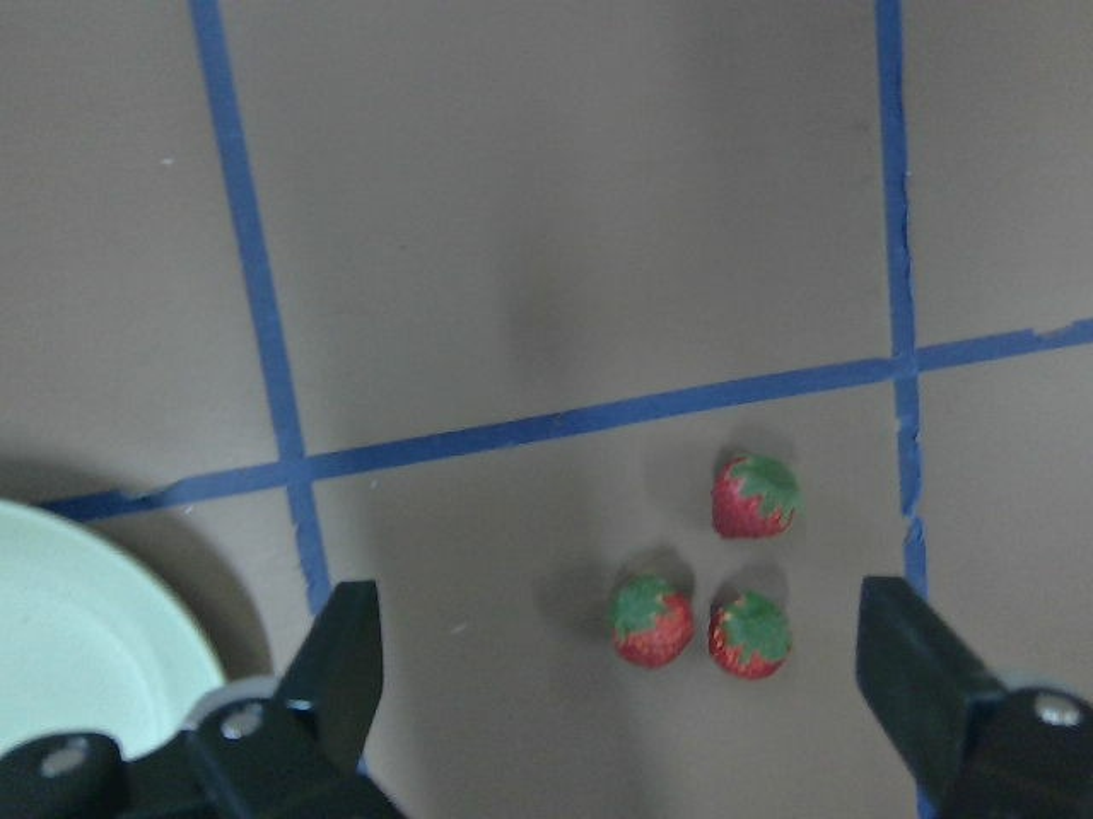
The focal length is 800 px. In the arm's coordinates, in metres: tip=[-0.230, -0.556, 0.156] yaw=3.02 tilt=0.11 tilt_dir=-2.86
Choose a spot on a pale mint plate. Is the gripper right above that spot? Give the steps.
Pale mint plate: pixel (105, 656)
Where the gripper would land: (560, 445)
Gap right in the image: about -0.172 m
Gap up in the image: about -0.073 m
Image right, in the arm's axes = (cos(yaw), sin(yaw)) = (cos(3.02), sin(3.02)) = (-0.993, 0.121)
Image up, in the arm's axes = (-sin(yaw), cos(yaw)) = (-0.121, -0.993)
Move = gap right * image right + gap up * image up = -0.172 * (-0.993, 0.121) + (-0.073) * (-0.121, -0.993) = (0.180, 0.052) m
Goal = tip + move = (-0.230, -0.556) + (0.180, 0.052) = (-0.050, -0.504) m
Length of the move = sqrt(0.180^2 + 0.052^2) = 0.187 m
Lined up (within 0.02 m)? 0.187 >= 0.02, so no
